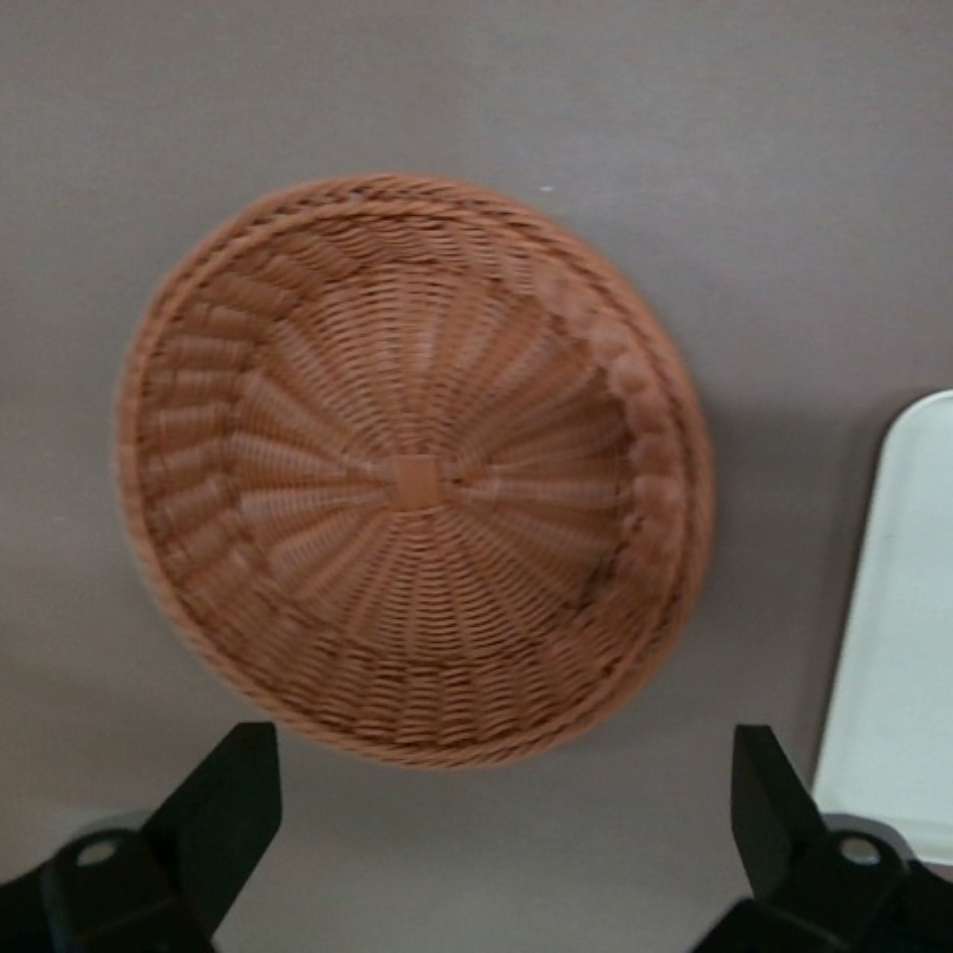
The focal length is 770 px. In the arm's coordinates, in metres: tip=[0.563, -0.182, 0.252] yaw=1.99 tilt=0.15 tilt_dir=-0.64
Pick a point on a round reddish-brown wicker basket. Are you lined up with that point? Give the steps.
Round reddish-brown wicker basket: at (415, 467)
Going straight down, the gripper lands at: (601, 479)
Error right in the image: about -0.098 m
Error up in the image: about 0.004 m
Image right, in the arm's axes = (cos(yaw), sin(yaw)) = (cos(1.99), sin(1.99)) = (-0.407, 0.913)
Image up, in the arm's axes = (-sin(yaw), cos(yaw)) = (-0.913, -0.407)
Move = error right * image right + error up * image up = -0.098 * (-0.407, 0.913) + 0.004 * (-0.913, -0.407) = (0.036, -0.091) m
New position = tip + move = (0.563, -0.182) + (0.036, -0.091) = (0.599, -0.273) m
Distance to move = sqrt(0.036^2 + (-0.091)^2) = 0.098 m
Lined up (within 0.02 m)? 0.098 >= 0.02, so no
